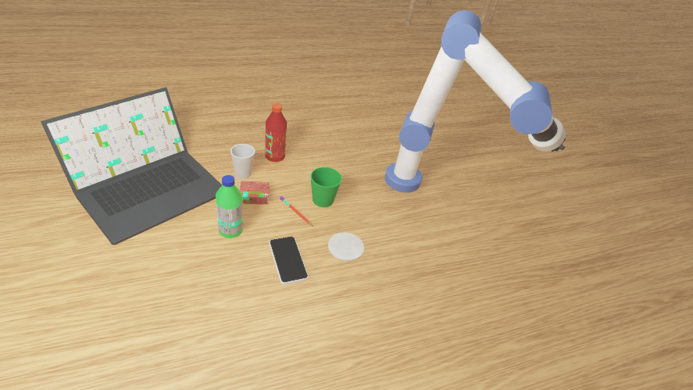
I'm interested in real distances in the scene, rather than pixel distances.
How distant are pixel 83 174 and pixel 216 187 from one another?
342mm

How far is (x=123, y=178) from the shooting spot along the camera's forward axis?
124.7 cm

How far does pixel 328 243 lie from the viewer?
3.890 ft

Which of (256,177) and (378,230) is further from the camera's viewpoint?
(256,177)

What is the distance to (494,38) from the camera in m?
2.49

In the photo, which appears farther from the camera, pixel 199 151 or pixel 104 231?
pixel 199 151

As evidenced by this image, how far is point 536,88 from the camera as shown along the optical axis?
1029mm

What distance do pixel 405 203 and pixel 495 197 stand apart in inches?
12.35

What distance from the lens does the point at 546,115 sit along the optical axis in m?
1.00

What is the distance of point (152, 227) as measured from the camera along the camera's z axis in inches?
45.00

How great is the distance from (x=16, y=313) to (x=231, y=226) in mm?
476

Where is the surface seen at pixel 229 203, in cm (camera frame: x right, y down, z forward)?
(-28.4, 2.1, 107.6)

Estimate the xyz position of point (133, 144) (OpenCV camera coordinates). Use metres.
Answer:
(-0.602, -0.143, 1.254)

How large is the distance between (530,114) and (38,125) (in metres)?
1.43

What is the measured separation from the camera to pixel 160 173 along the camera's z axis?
4.212 ft

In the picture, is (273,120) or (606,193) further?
(606,193)

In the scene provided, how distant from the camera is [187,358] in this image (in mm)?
907

